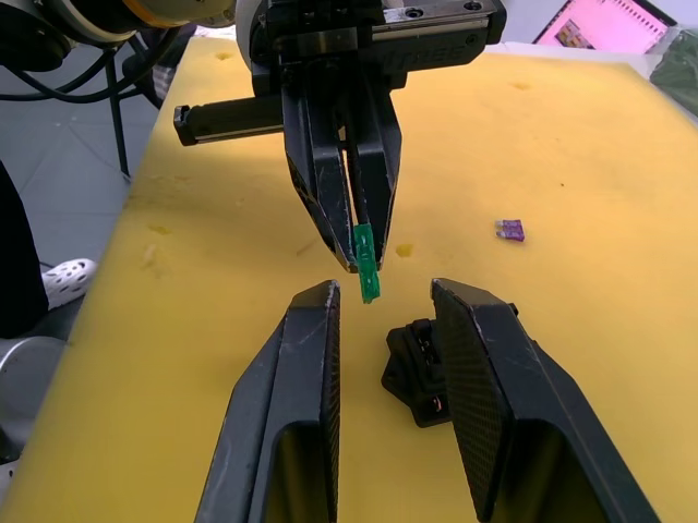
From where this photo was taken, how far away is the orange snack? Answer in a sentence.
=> I'd need a view that shows the orange snack, and this one doesn't.
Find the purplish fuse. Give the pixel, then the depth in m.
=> column 510, row 229, 0.287 m
